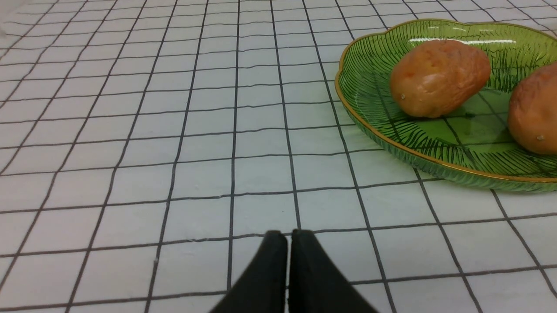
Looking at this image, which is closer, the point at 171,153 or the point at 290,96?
the point at 171,153

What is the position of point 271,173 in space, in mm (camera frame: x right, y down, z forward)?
(-6, 14, 319)

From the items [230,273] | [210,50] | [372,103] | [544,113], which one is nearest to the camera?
[230,273]

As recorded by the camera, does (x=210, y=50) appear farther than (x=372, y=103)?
Yes

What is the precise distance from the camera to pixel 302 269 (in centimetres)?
9.2

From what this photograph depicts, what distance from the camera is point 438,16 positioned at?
545 millimetres

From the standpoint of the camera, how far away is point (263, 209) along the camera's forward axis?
29.1 centimetres

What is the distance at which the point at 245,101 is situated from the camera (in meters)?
0.395

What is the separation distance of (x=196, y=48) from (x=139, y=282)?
0.314m

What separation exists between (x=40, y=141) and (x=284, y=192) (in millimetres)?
228

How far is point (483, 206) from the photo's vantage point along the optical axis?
0.291 metres

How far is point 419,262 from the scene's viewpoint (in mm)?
257

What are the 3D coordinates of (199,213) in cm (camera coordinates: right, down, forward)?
(-5.8, 4.2, 28.9)

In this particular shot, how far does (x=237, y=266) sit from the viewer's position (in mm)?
255

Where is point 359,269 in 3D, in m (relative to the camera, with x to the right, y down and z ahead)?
(0.052, 0.073, 0.254)

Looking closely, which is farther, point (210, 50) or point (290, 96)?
point (210, 50)

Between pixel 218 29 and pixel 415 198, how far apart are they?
350 mm

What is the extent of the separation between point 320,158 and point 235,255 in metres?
0.114

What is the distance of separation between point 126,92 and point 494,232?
358mm

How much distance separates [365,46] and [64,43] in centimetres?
37.3

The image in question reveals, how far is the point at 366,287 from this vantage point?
24.5 centimetres

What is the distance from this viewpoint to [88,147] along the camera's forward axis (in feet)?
1.145

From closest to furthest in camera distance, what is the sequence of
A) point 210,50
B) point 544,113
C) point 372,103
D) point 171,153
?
point 544,113, point 171,153, point 372,103, point 210,50
